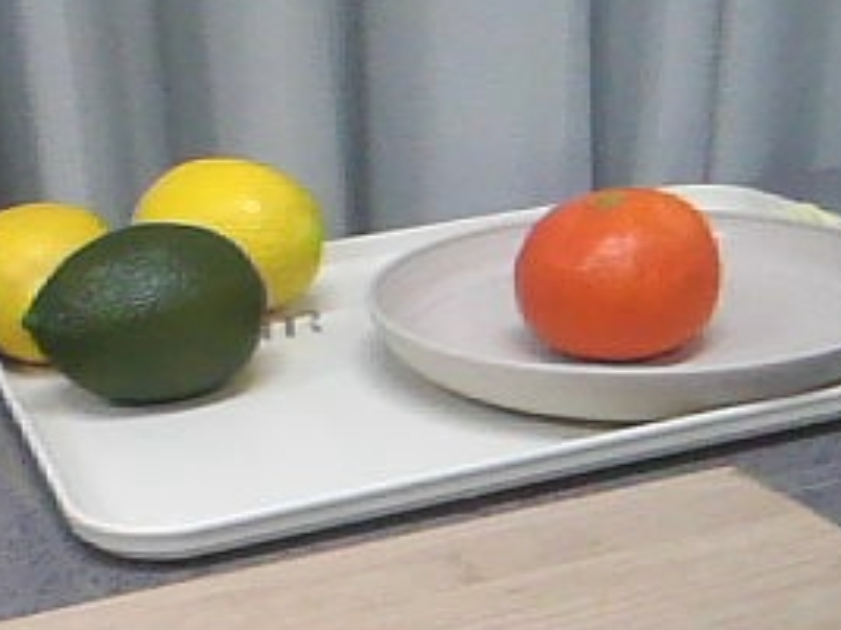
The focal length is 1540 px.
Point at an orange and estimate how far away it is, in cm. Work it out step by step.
Position in the image: (613, 274)
Endpoints: (516, 275), (720, 275)
Apparent size = 720 - 516 = 204 px
Physical size: about 6.9 cm
Distance from the camera = focal length * physical size / apparent size = 1540 * 6.9 / 204 = 52.1 cm
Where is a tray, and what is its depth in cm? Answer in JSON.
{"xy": [271, 459], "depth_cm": 50.9}
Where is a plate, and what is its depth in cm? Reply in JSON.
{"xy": [804, 315], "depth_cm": 59.1}
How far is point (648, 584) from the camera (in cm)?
38.7
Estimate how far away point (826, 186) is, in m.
0.78
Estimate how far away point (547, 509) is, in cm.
43.0
